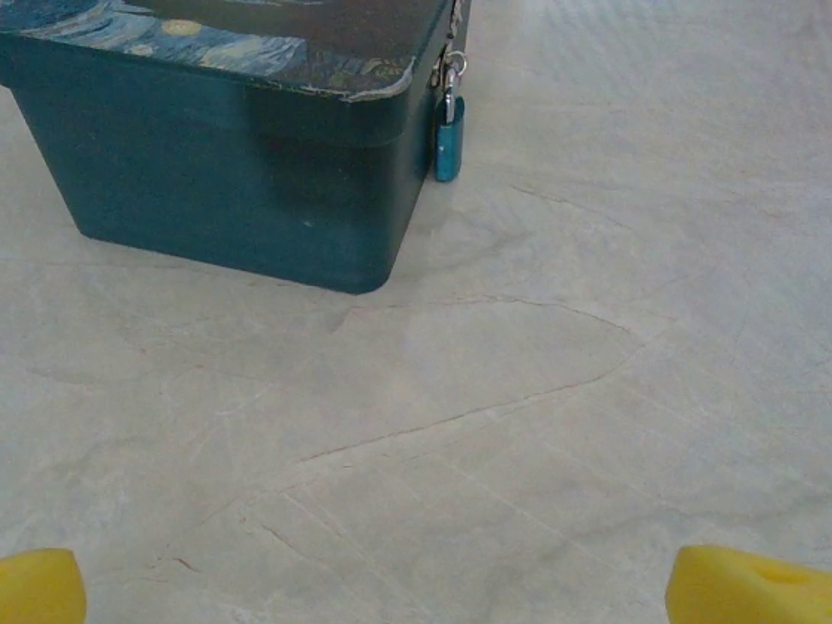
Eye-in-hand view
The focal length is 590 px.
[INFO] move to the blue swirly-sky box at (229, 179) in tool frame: Left by 4.3 centimetres, up by 4.4 centimetres, forward by 11.5 centimetres
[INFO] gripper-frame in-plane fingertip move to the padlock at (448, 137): Right by 3.1 centimetres, up by 5.0 centimetres
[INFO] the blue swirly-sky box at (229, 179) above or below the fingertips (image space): Above
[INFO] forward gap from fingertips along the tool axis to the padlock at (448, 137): 17.8 centimetres
